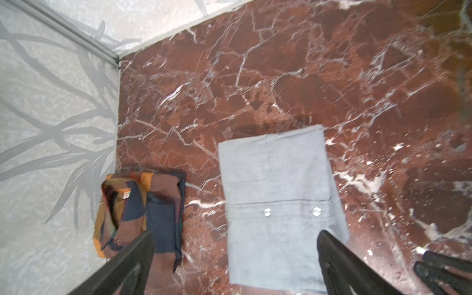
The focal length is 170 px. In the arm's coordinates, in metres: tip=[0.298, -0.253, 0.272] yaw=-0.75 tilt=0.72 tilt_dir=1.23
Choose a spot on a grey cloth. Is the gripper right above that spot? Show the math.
Grey cloth: pixel (276, 168)
Going straight down, the gripper lands at: (273, 199)
Error right in the image ≈ 0.007 m
Error up in the image ≈ 0.053 m
Image right, in the arm's axes = (cos(yaw), sin(yaw)) = (cos(-0.75), sin(-0.75)) = (0.732, -0.682)
Image up, in the arm's axes = (-sin(yaw), cos(yaw)) = (0.682, 0.732)
Move = error right · image right + error up · image up = 0.007 · (0.732, -0.682) + 0.053 · (0.682, 0.732) = (0.041, 0.034) m
Target = tip + move = (0.298, -0.253) + (0.041, 0.034) = (0.339, -0.219) m
Distance to move = √(0.041² + 0.034²) = 0.053 m
Lined up (within 0.02 m)? 0.053 ≥ 0.02, so no
